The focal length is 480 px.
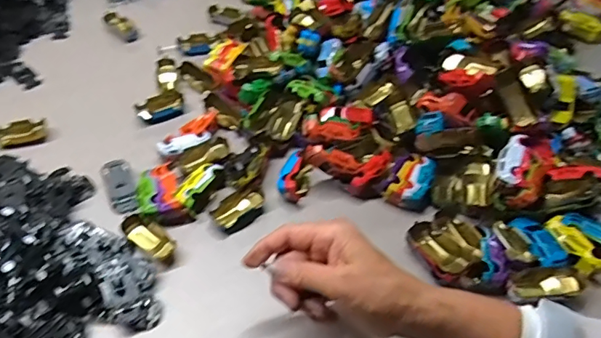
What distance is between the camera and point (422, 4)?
660 millimetres

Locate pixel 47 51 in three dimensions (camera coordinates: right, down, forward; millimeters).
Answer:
(-374, -174, 689)

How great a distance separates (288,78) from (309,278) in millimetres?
326

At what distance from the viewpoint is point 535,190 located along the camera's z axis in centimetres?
49.2

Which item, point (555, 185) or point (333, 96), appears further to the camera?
point (333, 96)

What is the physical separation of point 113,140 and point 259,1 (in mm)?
320

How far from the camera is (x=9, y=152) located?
0.541 meters

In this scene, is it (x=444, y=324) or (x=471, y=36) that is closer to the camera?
(x=444, y=324)

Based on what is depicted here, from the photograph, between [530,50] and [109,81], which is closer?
[530,50]

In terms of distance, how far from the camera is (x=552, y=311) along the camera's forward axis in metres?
0.369

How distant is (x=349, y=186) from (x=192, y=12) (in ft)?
1.347

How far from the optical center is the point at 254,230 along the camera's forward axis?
1.640 feet

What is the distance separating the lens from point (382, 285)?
1.148ft

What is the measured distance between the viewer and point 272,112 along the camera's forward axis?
60.8 centimetres

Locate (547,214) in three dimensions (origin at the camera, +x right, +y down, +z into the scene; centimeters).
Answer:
(23.6, 4.7, 50.2)

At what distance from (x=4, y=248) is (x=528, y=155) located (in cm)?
51.9

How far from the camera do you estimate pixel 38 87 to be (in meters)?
0.630

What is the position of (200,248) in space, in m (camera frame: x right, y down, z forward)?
(-0.104, 0.082, 0.482)

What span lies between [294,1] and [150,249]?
413mm

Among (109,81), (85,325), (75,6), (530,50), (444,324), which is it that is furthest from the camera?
(75,6)

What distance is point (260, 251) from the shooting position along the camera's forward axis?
0.391 meters

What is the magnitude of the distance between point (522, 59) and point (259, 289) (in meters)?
0.395

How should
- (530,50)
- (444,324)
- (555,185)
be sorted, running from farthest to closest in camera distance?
(530,50) → (555,185) → (444,324)
